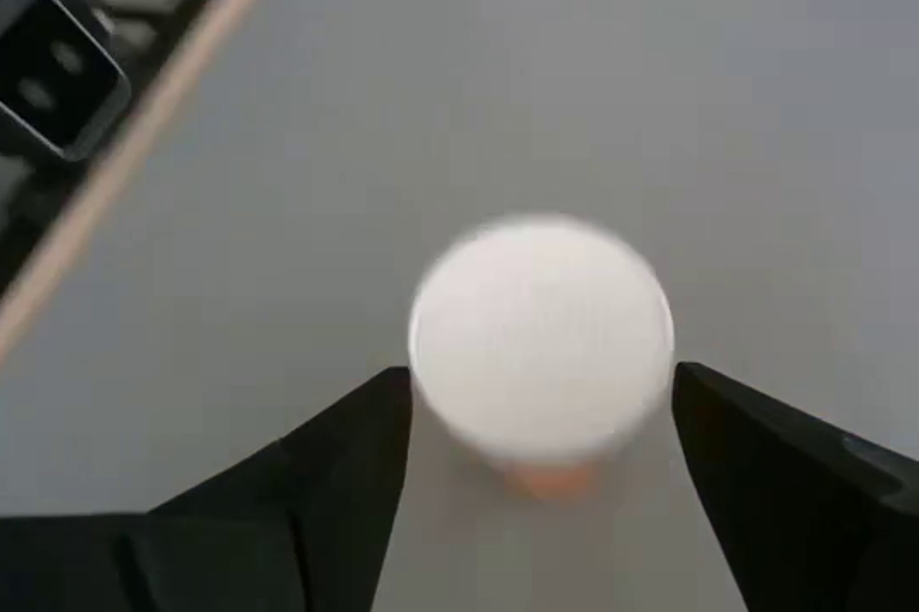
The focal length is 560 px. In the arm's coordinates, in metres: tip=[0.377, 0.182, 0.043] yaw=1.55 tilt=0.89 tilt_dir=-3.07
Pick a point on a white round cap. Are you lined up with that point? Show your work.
White round cap: pixel (539, 344)
Going straight down, the gripper lands at: (561, 399)
Offset right in the picture: about -0.004 m
Offset up in the picture: about 0.007 m
Picture right, in the arm's axes = (cos(yaw), sin(yaw)) = (cos(1.55), sin(1.55)) = (0.021, 1.000)
Picture up, in the arm's axes = (-sin(yaw), cos(yaw)) = (-1.000, 0.021)
Move = offset right * picture right + offset up * picture up = -0.004 * (0.021, 1.000) + 0.007 * (-1.000, 0.021) = (-0.007, -0.004) m
New position = tip + move = (0.377, 0.182) + (-0.007, -0.004) = (0.370, 0.178) m
Length of the move = sqrt((-0.007)^2 + (-0.004)^2) = 0.008 m
Lined up (within 0.02 m)? 0.008 < 0.02, so yes
